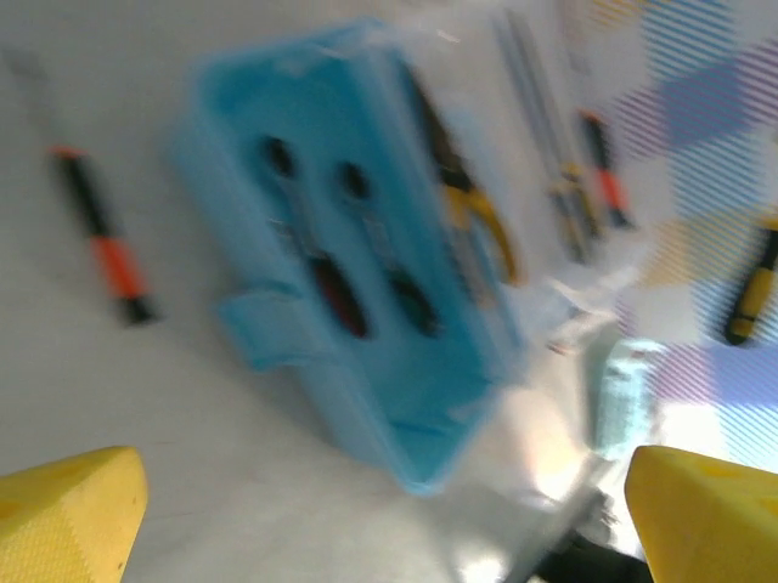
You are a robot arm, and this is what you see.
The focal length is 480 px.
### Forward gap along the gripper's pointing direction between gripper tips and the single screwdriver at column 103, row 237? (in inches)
Approximately 6.4 inches

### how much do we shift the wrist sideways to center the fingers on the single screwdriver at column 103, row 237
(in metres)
Left 0.142 metres

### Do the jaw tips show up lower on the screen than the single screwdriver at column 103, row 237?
Yes

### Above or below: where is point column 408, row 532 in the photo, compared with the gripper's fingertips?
Below

